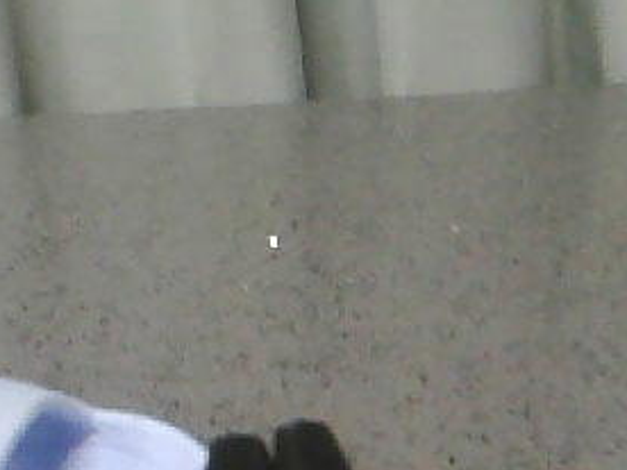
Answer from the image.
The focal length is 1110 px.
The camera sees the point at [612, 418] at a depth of thirteen inches.
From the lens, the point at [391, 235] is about eighteen inches away.
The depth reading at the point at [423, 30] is twenty-five inches.
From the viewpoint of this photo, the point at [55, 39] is twenty-six inches away.
